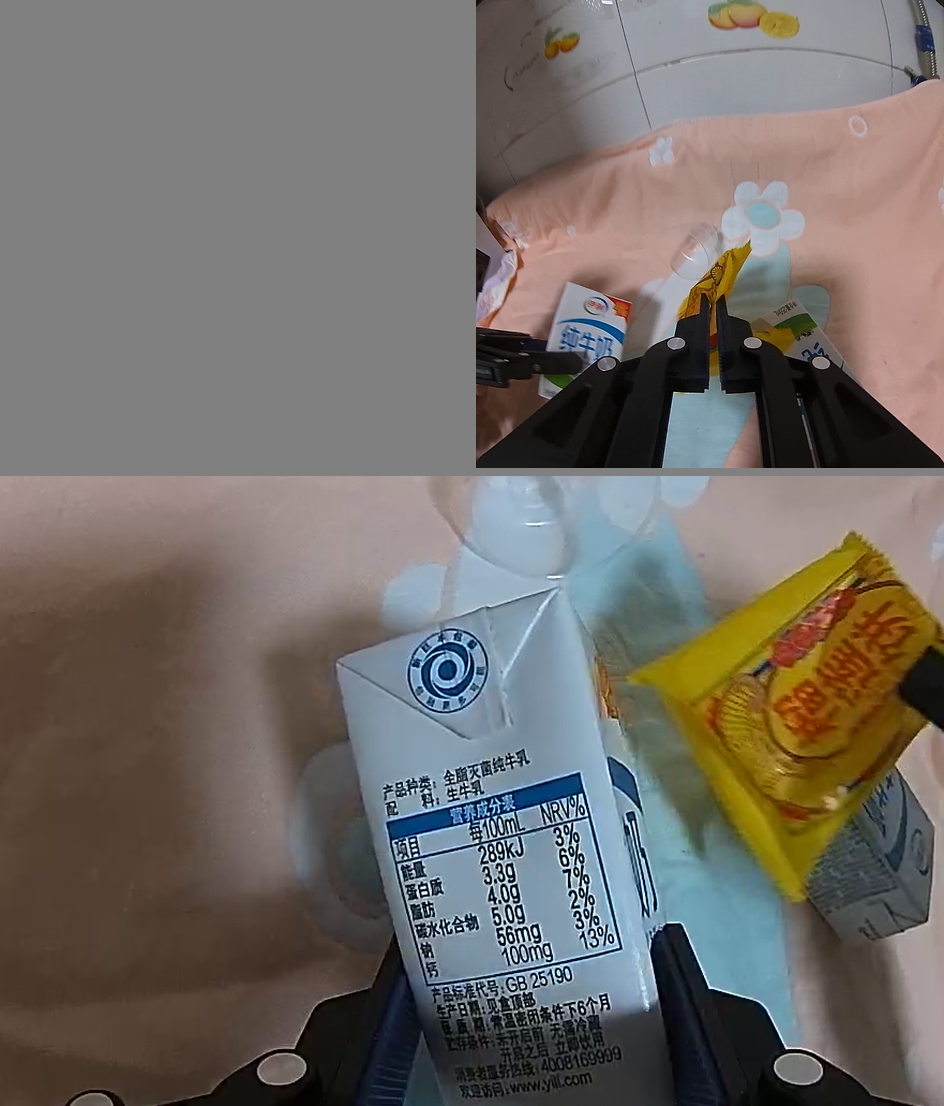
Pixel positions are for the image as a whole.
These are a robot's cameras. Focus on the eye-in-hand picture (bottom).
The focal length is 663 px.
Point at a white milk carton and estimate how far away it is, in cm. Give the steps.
Location: (508, 909)
Endpoints: (402, 955), (641, 891)
Size in pixels = sqrt((641 - 402)^2 + (955 - 891)^2) = 247 px
Actual size: about 3.8 cm
Depth = focal length * actual size / size in pixels = 663 * 3.8 / 247 = 10.2 cm
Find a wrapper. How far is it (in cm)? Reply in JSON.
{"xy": [802, 715], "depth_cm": 18.7}
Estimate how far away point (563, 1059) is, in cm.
9.4
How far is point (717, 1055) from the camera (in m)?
0.08
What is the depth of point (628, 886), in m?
0.10
